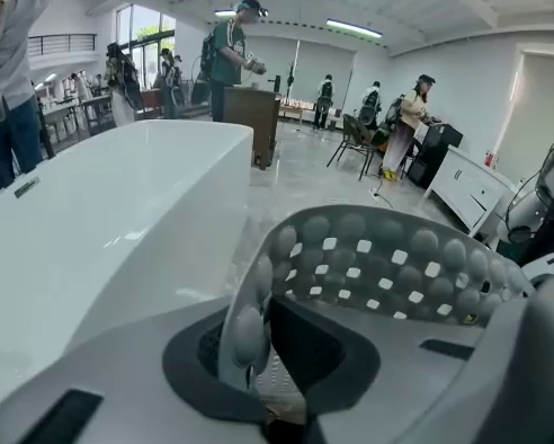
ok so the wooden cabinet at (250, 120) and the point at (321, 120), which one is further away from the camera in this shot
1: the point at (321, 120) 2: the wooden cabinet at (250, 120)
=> 1
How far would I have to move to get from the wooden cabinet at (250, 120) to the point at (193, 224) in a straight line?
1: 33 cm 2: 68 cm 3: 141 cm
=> 3
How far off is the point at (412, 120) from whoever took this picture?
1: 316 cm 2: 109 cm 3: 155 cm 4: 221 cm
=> 3
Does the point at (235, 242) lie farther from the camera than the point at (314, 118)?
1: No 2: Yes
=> 1
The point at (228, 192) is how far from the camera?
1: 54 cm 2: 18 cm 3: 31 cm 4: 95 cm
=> 1
